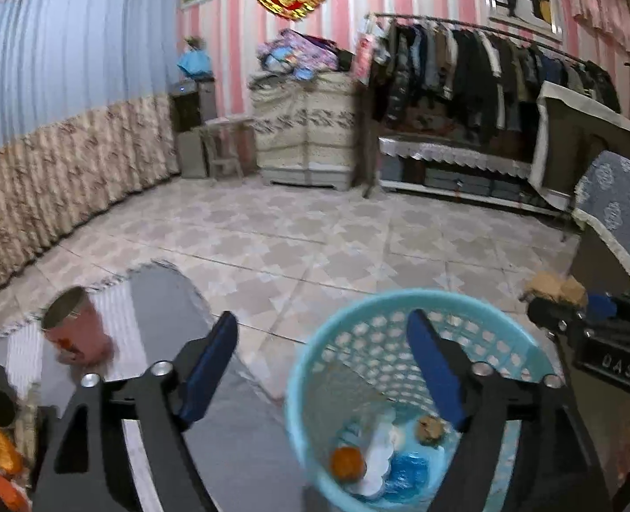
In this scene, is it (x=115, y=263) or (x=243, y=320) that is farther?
(x=115, y=263)

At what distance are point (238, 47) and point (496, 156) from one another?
2.453 meters

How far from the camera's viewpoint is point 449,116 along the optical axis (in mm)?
1720

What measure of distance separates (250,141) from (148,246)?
141.3 centimetres

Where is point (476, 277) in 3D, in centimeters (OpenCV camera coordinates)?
(72.6, 10.2, 106.8)

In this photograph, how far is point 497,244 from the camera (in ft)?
4.184

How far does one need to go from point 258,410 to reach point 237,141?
2571 mm

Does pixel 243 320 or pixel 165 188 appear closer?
pixel 243 320

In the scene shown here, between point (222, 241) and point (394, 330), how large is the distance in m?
1.282

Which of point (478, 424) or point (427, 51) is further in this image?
point (427, 51)

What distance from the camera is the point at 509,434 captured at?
0.191 meters

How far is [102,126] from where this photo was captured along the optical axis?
166.0 centimetres

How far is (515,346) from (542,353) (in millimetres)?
36

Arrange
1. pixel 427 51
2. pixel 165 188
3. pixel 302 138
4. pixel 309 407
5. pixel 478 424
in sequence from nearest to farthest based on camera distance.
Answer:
1. pixel 478 424
2. pixel 309 407
3. pixel 427 51
4. pixel 302 138
5. pixel 165 188

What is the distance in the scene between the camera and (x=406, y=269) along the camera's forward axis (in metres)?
1.147

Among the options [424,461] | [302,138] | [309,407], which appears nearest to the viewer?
[309,407]

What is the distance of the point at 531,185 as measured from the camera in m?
1.383

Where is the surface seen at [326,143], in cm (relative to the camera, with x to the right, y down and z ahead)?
(8.0, -79.4, 181.5)

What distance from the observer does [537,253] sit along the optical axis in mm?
1183

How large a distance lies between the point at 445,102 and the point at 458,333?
1.827 metres

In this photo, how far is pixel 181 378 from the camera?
0.074m

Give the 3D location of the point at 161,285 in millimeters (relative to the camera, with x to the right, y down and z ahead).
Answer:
(-214, 42, 335)

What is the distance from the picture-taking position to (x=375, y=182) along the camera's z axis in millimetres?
2078
